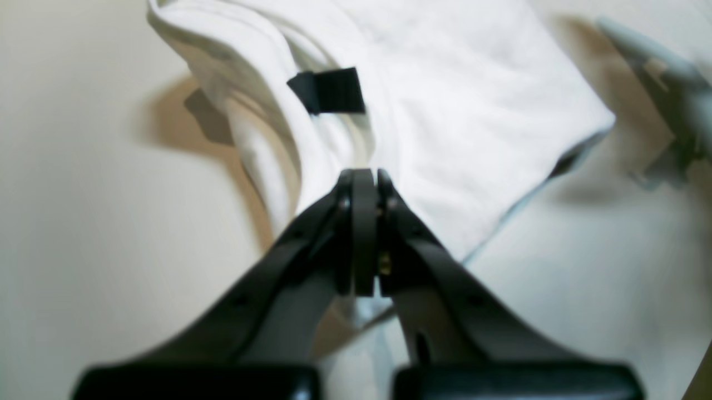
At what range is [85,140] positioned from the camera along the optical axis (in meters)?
0.198

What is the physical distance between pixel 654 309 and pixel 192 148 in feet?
0.948

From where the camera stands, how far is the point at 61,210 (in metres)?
0.185

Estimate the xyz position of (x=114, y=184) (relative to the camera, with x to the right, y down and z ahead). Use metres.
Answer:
(-0.157, -0.012, 0.189)

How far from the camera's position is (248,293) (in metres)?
0.065

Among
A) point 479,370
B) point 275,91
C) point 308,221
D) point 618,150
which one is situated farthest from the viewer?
point 618,150

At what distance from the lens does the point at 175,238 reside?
179 mm

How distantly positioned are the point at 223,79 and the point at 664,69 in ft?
0.953

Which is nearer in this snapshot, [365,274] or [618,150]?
[365,274]

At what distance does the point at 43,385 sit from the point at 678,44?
0.460 meters

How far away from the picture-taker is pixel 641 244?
17.4 cm

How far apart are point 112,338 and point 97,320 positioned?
14 mm

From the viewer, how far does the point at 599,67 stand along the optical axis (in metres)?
0.210

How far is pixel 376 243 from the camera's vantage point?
9.9cm

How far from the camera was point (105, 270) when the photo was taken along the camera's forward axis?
0.175 meters

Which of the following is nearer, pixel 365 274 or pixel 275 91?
pixel 365 274

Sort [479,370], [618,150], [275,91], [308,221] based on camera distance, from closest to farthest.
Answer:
[479,370] → [308,221] → [275,91] → [618,150]

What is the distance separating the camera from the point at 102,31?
0.222 meters

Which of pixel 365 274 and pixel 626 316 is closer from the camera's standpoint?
pixel 365 274

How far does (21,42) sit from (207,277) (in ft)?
0.790

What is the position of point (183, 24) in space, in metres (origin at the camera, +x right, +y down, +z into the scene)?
(-0.081, -0.081, 0.136)

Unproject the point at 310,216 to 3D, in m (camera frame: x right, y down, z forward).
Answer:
(-0.016, 0.004, 0.093)

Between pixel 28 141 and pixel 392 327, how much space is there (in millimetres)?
266
